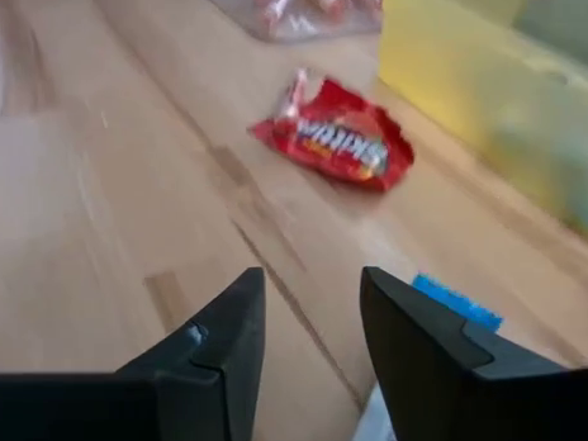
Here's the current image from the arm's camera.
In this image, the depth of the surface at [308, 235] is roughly 181 millimeters.
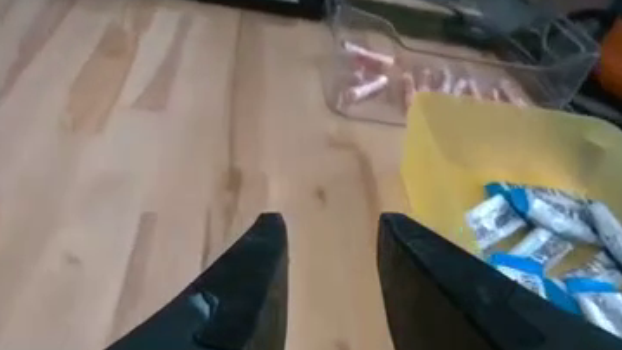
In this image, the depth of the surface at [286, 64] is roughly 617 millimeters.
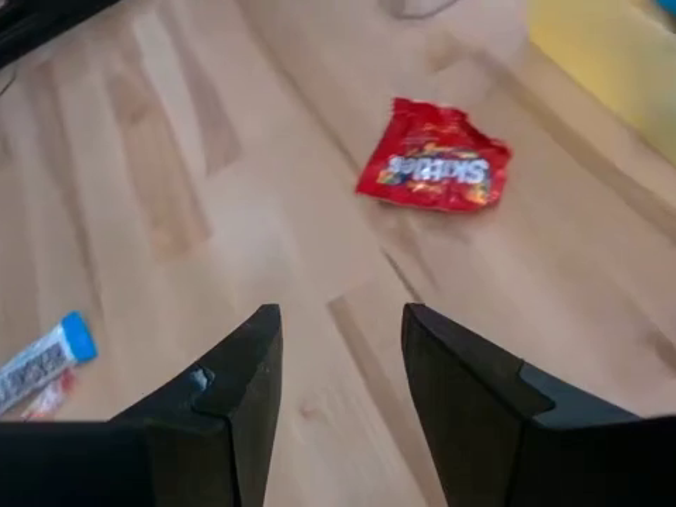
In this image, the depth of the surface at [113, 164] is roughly 346 millimeters.
